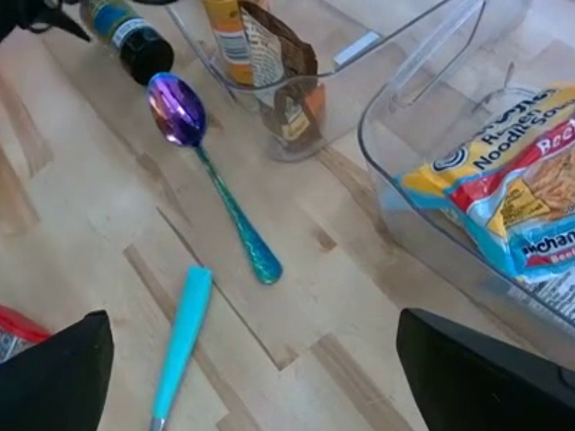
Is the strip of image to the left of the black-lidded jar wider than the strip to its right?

No.

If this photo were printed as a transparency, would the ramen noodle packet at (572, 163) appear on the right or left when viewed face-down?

Left.

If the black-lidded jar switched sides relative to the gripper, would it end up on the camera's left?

No.

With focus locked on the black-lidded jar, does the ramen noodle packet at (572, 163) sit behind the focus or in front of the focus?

In front of the focus.

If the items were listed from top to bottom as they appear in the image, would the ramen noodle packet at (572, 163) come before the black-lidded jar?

No.

